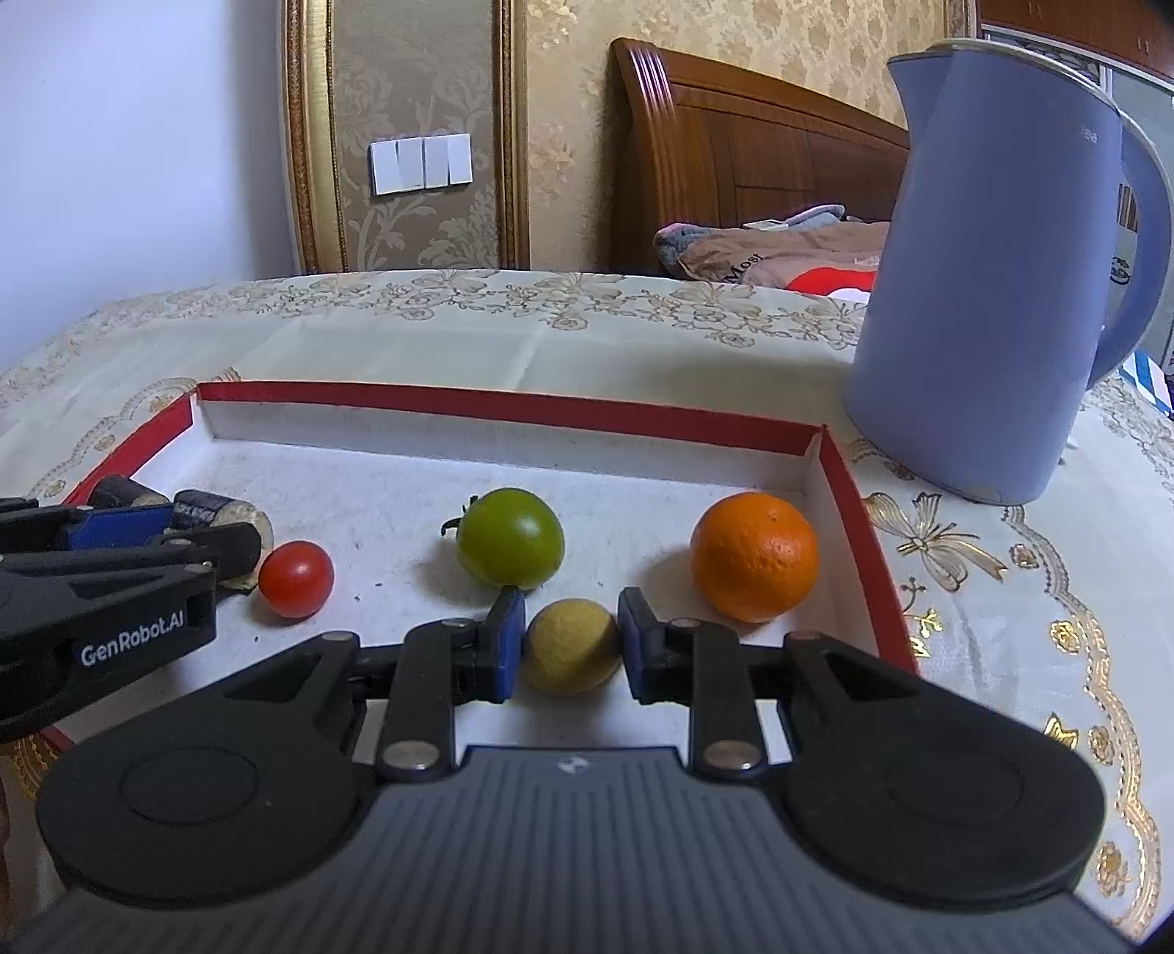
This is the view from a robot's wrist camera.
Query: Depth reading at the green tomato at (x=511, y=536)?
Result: 0.169 meters
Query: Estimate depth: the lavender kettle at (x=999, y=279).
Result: 0.187 meters
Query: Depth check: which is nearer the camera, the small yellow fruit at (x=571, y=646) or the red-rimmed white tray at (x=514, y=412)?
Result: the small yellow fruit
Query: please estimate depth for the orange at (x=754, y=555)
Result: 0.158 meters
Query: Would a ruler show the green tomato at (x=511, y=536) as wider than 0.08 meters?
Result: nope
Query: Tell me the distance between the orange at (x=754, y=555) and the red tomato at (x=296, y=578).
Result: 0.147 meters
